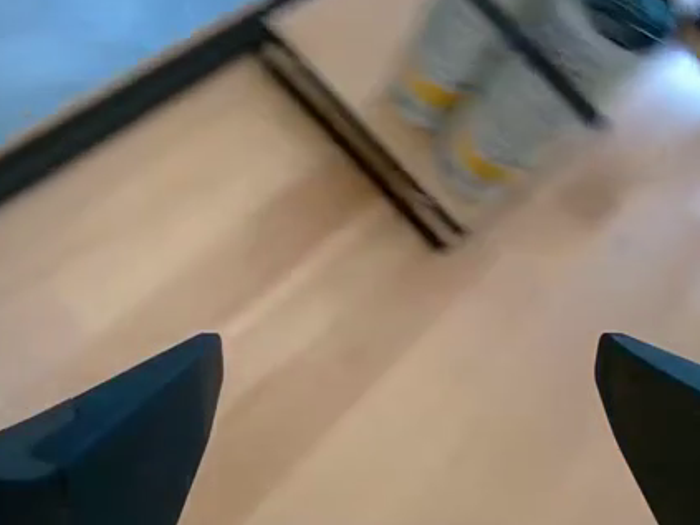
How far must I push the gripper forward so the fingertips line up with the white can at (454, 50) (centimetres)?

About 22.3 centimetres.

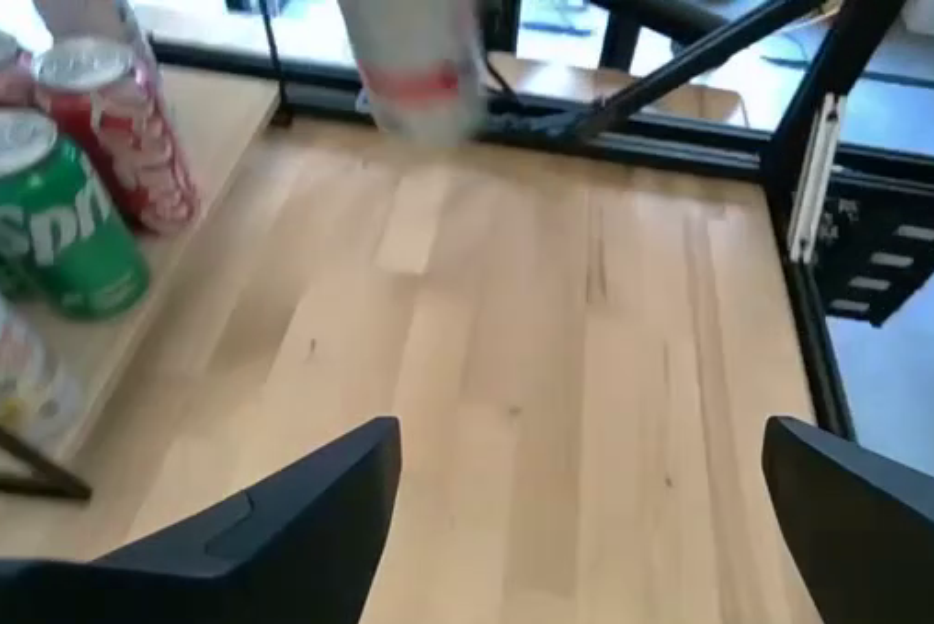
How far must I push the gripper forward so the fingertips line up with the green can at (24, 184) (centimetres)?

About 22.2 centimetres.

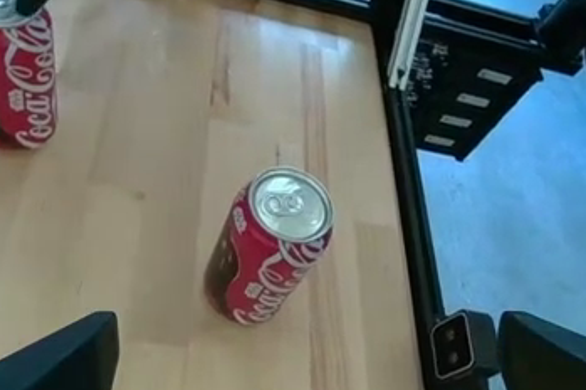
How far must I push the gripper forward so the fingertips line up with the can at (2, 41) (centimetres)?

About 27.2 centimetres.

